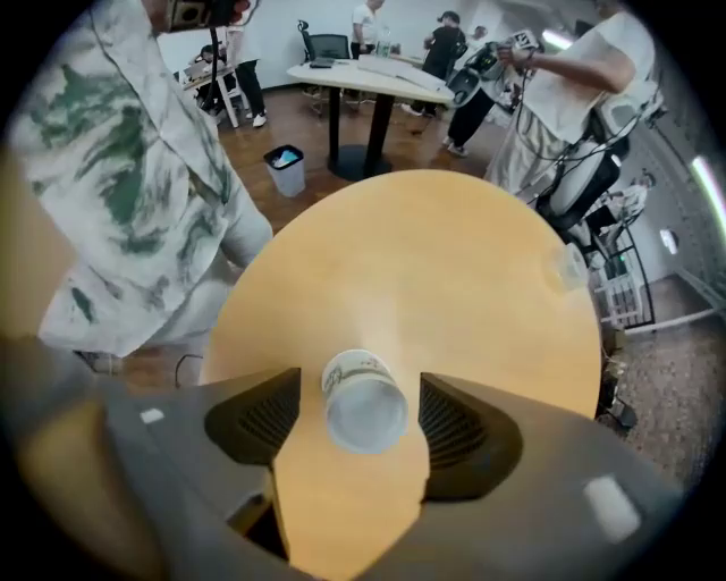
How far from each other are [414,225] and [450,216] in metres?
0.08

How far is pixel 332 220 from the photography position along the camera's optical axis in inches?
8.73

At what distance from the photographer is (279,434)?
0.205 ft

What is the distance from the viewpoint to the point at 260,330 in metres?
0.17

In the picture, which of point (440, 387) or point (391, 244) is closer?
point (440, 387)

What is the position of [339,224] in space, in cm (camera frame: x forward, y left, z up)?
(22.2, 3.1, 8.7)

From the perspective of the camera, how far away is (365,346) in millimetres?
182

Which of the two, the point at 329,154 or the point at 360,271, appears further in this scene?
the point at 329,154

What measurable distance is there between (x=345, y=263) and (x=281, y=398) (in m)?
0.16

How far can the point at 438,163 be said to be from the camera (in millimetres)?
1420

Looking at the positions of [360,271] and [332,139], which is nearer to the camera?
[360,271]

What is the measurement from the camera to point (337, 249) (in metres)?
0.21

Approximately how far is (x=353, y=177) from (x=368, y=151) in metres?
0.23

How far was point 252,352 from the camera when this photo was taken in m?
0.16

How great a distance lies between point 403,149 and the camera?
1.41 metres

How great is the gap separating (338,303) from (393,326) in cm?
6.8

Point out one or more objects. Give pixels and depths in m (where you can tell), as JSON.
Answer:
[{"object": "glass", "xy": [563, 266]}, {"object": "cup", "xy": [365, 398], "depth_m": 0.094}]

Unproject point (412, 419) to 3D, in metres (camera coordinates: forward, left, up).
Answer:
(0.164, -0.057, -0.149)
